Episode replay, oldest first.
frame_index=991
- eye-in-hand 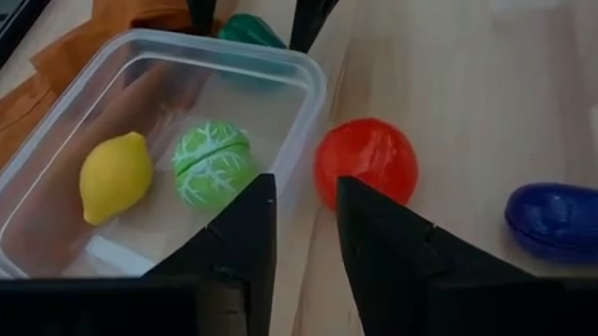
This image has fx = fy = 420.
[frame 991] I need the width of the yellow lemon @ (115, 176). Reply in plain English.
About 4.5 cm.
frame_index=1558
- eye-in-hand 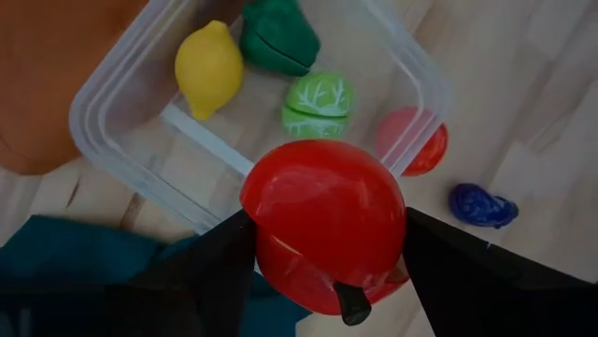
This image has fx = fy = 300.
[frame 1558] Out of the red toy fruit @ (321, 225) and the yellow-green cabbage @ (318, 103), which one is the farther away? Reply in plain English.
The yellow-green cabbage, I'd say.
